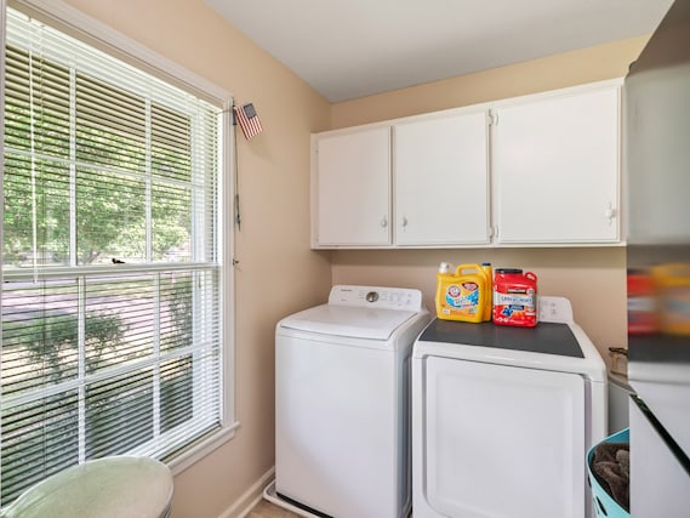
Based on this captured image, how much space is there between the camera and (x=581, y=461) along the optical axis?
1.32 m

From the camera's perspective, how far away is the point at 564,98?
1.80m

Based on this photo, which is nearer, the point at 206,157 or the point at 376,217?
the point at 206,157

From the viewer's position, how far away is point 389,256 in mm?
2572

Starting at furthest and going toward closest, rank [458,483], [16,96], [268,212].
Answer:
[268,212], [458,483], [16,96]

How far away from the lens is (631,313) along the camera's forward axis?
68 cm

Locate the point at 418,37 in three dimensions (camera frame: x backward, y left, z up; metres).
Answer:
(-1.87, -0.40, 1.22)

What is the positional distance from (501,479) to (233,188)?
1795 millimetres

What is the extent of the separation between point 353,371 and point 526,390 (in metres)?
0.74

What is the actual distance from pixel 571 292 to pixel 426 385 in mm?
1196

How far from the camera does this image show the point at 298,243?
2303mm

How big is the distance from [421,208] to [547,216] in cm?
67

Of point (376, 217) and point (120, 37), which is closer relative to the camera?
point (120, 37)

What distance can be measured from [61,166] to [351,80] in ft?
6.15

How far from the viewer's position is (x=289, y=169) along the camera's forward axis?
2.18m

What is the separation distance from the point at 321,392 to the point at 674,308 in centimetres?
151

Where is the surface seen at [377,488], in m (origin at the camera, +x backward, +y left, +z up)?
(-1.61, -0.15, -1.09)

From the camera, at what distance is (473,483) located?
147 cm

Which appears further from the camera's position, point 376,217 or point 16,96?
point 376,217

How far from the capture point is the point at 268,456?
6.56 feet

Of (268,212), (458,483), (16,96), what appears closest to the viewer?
(16,96)

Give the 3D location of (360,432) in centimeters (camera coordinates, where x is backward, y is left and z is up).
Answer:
(-164, -7, -84)

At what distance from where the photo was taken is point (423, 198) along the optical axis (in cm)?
211
